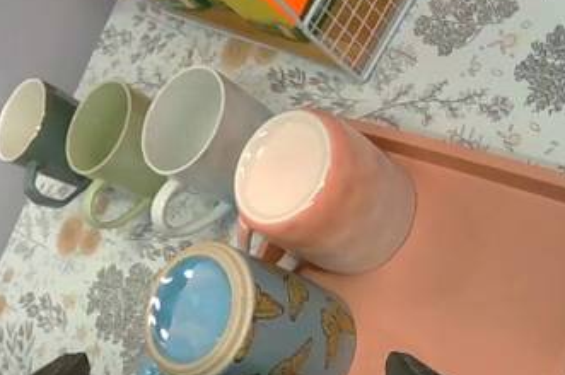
<question>quick check: the pink mug @ (318, 190) to the left of gripper?
A: Yes
B: No</question>
<answer>B</answer>
<question>Would a 300 mm advance along the gripper axis move the fingertips beyond the level of the pink mug @ (318, 190)?
A: Yes
B: No</question>
<answer>A</answer>
<question>Relative to the photo, should the blue mug @ (238, 326) be pushed down or up so it arrives at the pink mug @ (318, 190)?
A: up
B: down</question>
<answer>A</answer>
